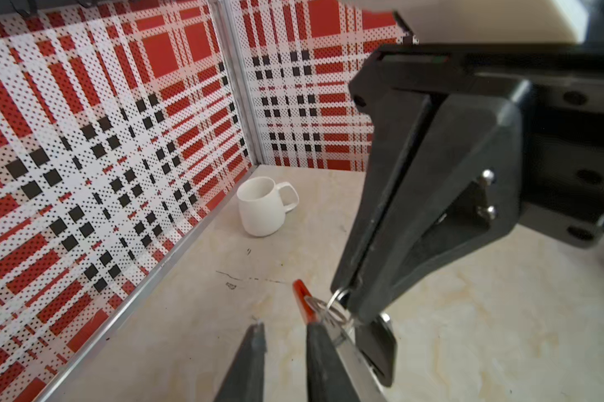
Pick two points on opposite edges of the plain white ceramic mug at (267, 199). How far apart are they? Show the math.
True size ≈ 10.9 cm
Edges: (261, 176), (275, 230)
Apparent size = √((275 − 261)² + (230 − 176)²) = 56 px
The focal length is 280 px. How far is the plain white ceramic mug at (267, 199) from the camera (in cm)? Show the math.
Depth = focal length × true size / apparent size = 280 × 10.9 / 56 = 54.5 cm
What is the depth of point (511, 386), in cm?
31.1
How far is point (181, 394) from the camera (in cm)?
37.0
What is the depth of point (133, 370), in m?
0.41
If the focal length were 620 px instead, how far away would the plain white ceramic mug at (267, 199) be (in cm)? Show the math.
Depth = focal length × true size / apparent size = 620 × 10.9 / 56 = 120.7 cm
